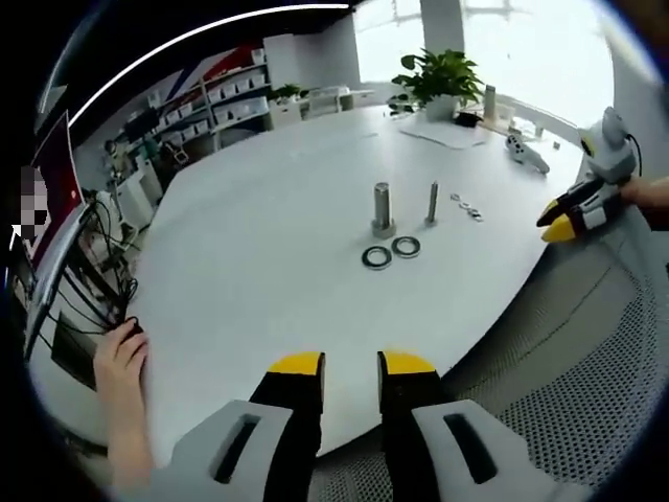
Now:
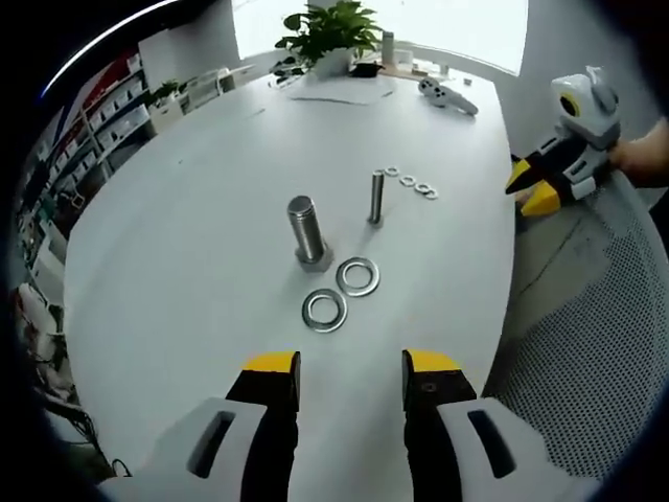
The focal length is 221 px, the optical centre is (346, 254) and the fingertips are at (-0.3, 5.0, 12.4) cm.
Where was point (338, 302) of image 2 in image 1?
[388, 256]
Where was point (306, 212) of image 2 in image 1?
[384, 191]
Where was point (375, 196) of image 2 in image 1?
[432, 200]
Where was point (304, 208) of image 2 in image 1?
[384, 188]
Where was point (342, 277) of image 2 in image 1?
[396, 244]
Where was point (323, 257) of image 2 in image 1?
[388, 228]
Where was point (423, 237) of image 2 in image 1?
[462, 240]
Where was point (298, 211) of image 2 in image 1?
[380, 188]
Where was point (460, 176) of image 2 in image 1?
[509, 212]
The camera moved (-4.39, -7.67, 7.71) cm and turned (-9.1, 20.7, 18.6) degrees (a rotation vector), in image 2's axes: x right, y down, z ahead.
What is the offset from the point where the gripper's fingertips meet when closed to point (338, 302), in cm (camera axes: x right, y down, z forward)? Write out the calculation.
Same point in image 1: (388, 256)
Lens distortion: small
Corrected for the turn = (388, 256) rotated by (9.1, -20.7, -18.6) degrees = (301, 220)
Disparity in y = 220 - 302 = -82 px
Pixels from centre = 220 - 254 = -34 px
Depth = (focal length * move down - pixels from centre * move ahead) / disparity = (221 * (-7.67) - (-34) * 7.71) / (-82) = (-1695.07 - (-262.14)) / (-82) = -1432.93 / (-82) = 17.5 cm
Right of the camera = (x - centre x) * depth / focal length = (338 - 346) * 17.5 / 221 = -0.6 cm
Down from the camera = (y - centre y) * depth / focal length = (302 - 254) * 17.5 / 221 = 3.8 cm
From the fingertips = (right, down, depth) - fingertips = (-0.6, 3.8, 17.5) - (-0.3, 5.0, 12.4) = (-0.3, -1.2, 5.1) cm
Between the fingers? no
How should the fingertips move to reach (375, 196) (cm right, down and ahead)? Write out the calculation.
Same point in image 1: (432, 200)
Lens distortion: too large to triangulate
Depth ~ 18.2 cm
Right of the camera ~ 2.5 cm
Down from the camera ~ -4.9 cm
From the fingertips = (right, down, depth) - fingertips = (2.5, -4.9, 18.2) - (-0.3, 5.0, 12.4) = (2.8, -9.9, 5.8) cm
Between the fingers? no
